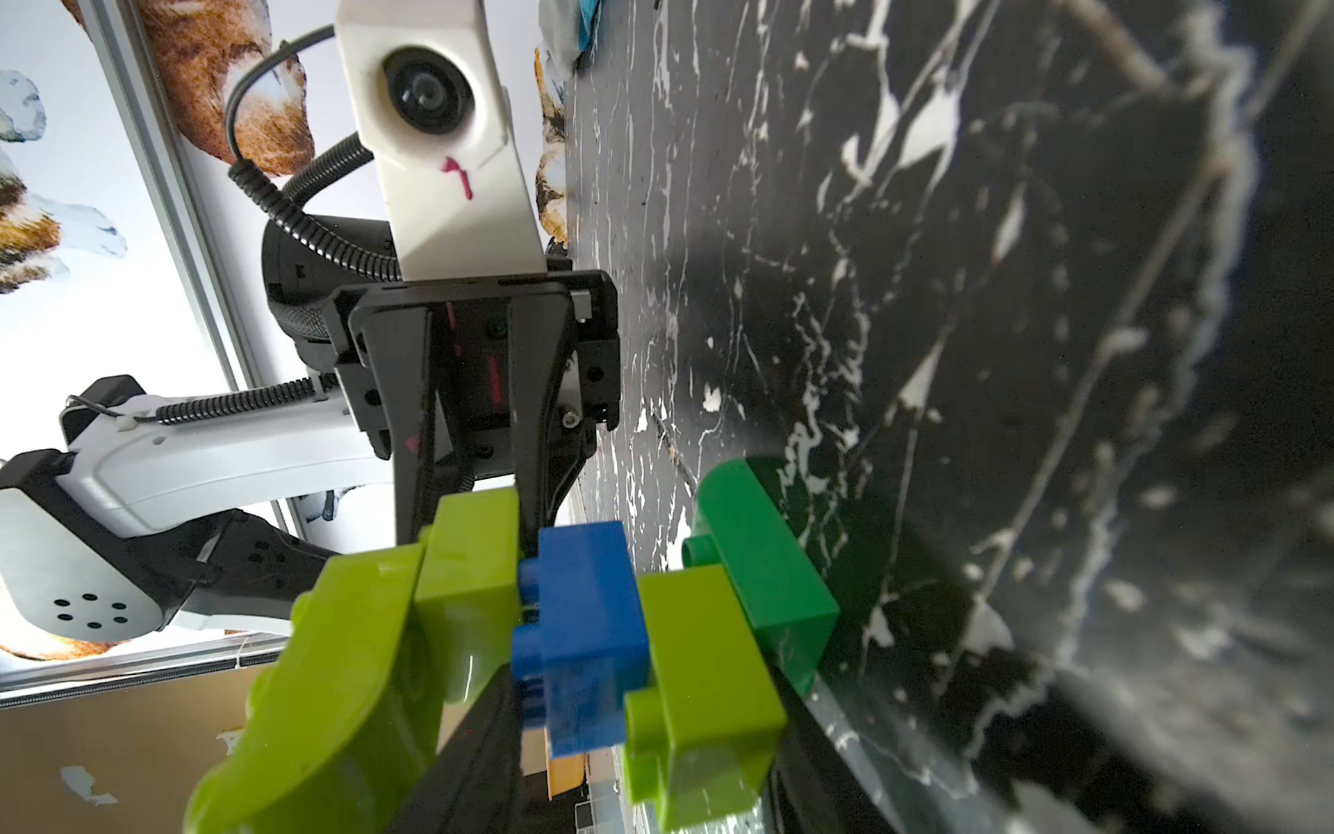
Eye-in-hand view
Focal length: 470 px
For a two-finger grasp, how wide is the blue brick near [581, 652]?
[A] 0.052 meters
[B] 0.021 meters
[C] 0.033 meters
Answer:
B
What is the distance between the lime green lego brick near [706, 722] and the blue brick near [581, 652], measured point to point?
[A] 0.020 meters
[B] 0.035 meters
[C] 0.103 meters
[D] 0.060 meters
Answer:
A
